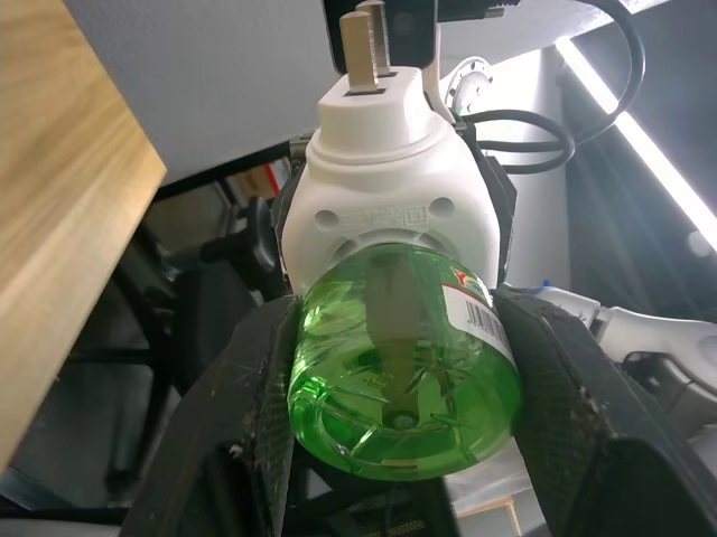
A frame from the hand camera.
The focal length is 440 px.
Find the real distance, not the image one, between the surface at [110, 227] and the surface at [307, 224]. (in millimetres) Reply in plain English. The distance separating the surface at [110, 227] and the surface at [307, 224] is roughly 293 mm.
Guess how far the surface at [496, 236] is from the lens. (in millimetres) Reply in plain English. In camera coordinates, the surface at [496, 236] has a depth of 105 mm.
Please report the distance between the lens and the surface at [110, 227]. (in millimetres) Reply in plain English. The camera is separated from the surface at [110, 227] by 333 mm.
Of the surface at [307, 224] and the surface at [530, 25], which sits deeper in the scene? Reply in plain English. Of the pair the surface at [307, 224] and the surface at [530, 25], the one farther out is the surface at [530, 25].
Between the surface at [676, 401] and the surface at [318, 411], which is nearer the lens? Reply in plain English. Between the surface at [676, 401] and the surface at [318, 411], the nearer to the camera turns out to be the surface at [318, 411].
